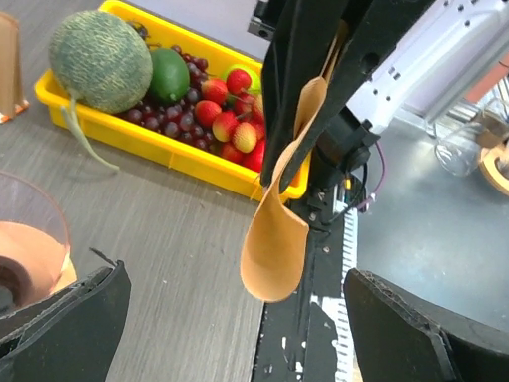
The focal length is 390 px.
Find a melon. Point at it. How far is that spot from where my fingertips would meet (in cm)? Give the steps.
Where the fingertips would meet: pixel (236, 277), depth ≈ 14.9 cm
Melon: pixel (99, 57), depth ≈ 43.7 cm
Forward = object depth − fingertip depth = 43.7 − 14.9 = 28.8 cm
Right of the fingertips ≈ -16.1 cm
Down from the fingertips ≈ -21.2 cm
Straight-line distance = √(forward² + right² + down²) = √(28.8² + (-16.1)² + (-21.2)²) = 39.2 cm
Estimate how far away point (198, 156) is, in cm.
50.4
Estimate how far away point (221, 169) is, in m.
0.515
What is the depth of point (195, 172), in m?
0.549
